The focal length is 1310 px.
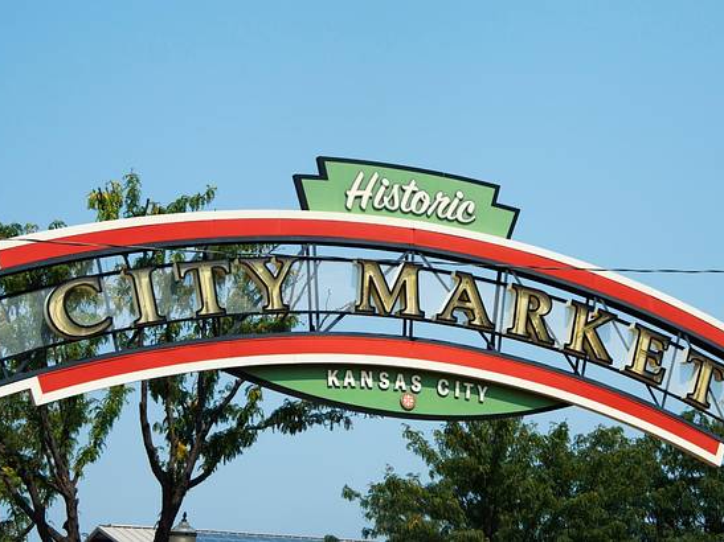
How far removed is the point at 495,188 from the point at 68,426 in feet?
42.5

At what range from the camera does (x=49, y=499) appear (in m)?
29.4

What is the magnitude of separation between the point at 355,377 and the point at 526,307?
267 centimetres

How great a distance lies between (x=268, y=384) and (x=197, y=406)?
9683 millimetres

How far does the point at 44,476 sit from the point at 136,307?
12.8m

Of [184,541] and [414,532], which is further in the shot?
[414,532]

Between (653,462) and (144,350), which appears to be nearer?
(144,350)

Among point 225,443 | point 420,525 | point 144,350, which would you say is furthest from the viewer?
point 420,525

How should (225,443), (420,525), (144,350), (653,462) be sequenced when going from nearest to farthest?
(144,350) < (225,443) < (420,525) < (653,462)

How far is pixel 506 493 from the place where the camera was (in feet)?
107

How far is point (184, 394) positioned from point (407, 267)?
10.2 meters

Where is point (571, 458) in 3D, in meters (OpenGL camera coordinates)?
(5.75, -5.15, -35.98)

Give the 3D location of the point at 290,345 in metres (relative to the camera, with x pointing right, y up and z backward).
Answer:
(-0.91, -0.95, -16.64)

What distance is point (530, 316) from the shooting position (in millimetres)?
17982

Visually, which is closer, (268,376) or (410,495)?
(268,376)

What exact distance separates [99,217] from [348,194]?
33.0 ft

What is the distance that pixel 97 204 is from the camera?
26.5 m

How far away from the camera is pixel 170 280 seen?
55.2 feet

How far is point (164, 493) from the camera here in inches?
1034

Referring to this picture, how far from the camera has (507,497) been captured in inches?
1293

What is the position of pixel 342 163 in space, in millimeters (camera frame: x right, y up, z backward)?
(-262, 1426, -17350)

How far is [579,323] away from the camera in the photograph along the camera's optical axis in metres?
18.3

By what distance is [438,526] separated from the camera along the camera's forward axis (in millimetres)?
32443
